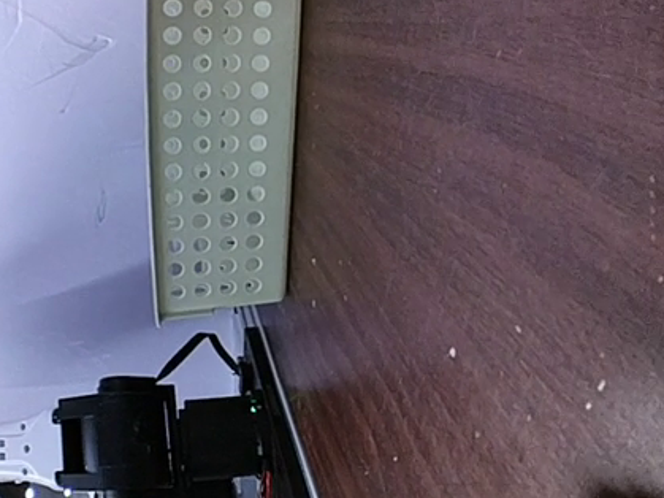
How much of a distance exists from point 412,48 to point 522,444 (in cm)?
11.8

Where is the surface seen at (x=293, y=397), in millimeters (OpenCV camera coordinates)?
(-24, 96, 338)

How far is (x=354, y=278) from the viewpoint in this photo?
225mm

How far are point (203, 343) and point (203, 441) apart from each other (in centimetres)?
20.2

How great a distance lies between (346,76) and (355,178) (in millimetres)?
44

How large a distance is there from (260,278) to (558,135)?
0.805 ft

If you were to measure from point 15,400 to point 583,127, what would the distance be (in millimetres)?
659

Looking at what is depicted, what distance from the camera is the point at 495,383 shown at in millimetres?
128

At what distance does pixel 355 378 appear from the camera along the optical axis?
0.747 ft

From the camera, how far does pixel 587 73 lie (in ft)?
0.30

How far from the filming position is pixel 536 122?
0.11m

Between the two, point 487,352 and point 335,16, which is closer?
point 487,352

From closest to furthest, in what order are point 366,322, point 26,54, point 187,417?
point 366,322 → point 187,417 → point 26,54

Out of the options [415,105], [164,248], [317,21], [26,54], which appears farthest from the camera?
[26,54]

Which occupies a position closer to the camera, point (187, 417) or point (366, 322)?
point (366, 322)

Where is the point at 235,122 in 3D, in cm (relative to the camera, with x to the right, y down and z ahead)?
(-5.1, -6.8, 28.2)

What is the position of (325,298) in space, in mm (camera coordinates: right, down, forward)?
(-3, 24, 263)

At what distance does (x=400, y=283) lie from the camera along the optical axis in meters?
0.18

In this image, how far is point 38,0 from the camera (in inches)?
15.18

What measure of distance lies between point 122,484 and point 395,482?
22.3 cm

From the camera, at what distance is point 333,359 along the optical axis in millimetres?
257

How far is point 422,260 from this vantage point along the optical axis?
16.6cm
